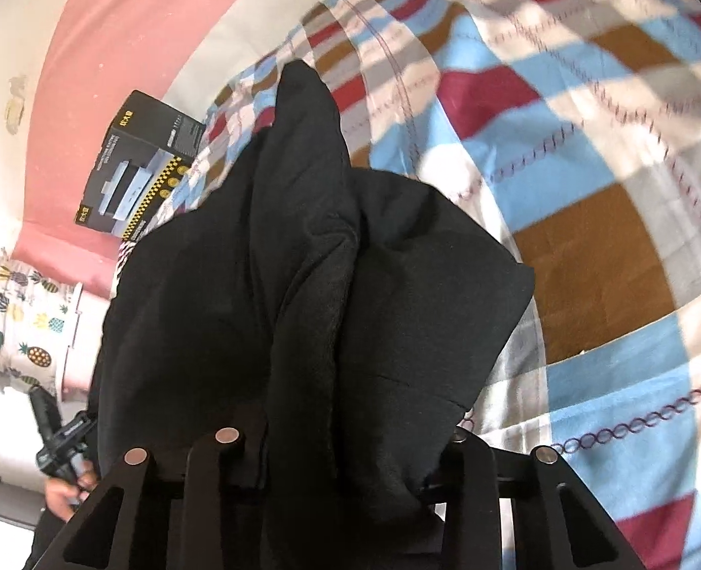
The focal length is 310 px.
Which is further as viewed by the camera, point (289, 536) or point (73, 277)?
point (73, 277)

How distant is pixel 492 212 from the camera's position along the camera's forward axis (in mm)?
146

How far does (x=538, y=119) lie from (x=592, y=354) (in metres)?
0.133

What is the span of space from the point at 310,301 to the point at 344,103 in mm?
283

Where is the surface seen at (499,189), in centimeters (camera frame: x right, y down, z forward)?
(7.8, -5.0, 14.6)

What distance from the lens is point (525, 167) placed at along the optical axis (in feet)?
0.451

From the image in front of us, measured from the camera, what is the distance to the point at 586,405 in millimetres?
88

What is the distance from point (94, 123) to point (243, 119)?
60.8 centimetres

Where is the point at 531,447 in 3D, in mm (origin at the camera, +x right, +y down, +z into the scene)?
(72, 63, 96)

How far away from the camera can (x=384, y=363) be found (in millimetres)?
81

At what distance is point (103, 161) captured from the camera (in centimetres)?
52.7

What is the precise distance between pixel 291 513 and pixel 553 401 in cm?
10.3

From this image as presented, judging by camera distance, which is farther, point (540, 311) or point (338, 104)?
point (338, 104)

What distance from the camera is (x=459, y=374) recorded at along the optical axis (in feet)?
0.264

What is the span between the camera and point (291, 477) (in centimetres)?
6.9

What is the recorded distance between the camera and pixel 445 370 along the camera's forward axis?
80mm

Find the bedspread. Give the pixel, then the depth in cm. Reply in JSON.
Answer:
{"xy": [593, 241], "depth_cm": 10.6}

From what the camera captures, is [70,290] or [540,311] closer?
[540,311]
